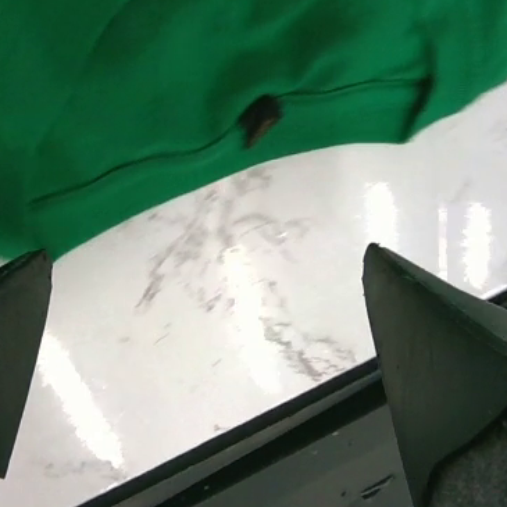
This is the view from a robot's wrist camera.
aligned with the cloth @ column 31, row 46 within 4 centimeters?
no
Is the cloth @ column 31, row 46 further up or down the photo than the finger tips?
up
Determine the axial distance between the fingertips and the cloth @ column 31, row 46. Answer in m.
0.038 meters
